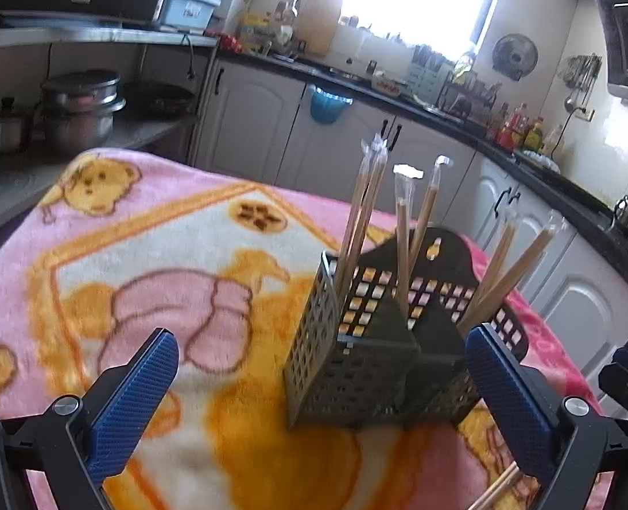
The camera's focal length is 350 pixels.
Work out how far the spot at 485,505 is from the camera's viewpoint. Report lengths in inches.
8.7 in

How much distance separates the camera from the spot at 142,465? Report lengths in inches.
7.4 in

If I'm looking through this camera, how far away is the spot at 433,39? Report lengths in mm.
1747 mm

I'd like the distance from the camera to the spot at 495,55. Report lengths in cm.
165.0 cm

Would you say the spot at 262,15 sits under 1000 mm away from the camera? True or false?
false

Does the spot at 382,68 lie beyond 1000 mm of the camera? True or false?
true

